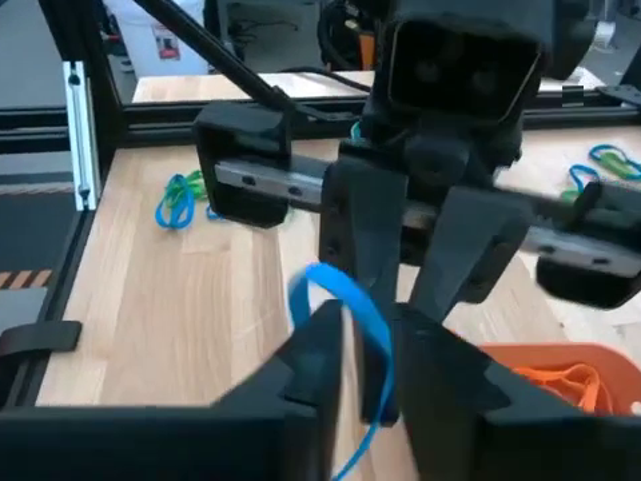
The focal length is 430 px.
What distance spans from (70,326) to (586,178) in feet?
1.875

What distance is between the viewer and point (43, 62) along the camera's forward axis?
8.275ft

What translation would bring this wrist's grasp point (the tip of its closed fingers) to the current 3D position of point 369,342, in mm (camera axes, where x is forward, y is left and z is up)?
(20, -2, -11)

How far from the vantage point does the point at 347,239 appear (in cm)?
15.6

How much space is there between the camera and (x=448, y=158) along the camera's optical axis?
15.9cm

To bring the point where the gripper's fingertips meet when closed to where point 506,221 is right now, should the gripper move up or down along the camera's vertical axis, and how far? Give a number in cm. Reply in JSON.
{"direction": "up", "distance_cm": 2.6}

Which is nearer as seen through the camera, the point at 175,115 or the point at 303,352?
the point at 303,352

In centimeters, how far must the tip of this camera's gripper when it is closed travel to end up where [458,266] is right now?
5.1

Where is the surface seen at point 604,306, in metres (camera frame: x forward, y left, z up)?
(0.180, -0.120, -0.028)

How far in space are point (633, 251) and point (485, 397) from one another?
0.434ft

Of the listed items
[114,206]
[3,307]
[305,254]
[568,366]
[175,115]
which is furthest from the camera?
[3,307]

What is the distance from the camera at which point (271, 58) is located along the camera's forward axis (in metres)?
2.595

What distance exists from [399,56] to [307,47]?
283.1 cm

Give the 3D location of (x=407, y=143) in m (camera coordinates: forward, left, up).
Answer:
(0.164, -0.033, 0.037)

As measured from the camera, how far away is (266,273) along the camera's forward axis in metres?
0.400

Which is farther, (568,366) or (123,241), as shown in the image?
(123,241)

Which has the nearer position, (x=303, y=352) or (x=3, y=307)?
(x=303, y=352)

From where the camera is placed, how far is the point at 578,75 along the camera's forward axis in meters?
0.722

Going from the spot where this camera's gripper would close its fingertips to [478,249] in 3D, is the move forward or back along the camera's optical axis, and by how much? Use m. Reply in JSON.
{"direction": "forward", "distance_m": 0.037}

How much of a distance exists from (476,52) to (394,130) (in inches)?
1.66

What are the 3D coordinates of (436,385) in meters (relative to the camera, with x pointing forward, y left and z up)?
(0.077, -0.021, -0.026)

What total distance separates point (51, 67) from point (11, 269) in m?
1.592

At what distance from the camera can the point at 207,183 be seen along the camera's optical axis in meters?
0.189

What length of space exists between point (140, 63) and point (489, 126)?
2.236 meters

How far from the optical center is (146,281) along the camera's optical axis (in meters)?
0.389

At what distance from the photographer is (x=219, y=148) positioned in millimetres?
176

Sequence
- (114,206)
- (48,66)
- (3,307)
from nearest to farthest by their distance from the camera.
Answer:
(114,206)
(3,307)
(48,66)
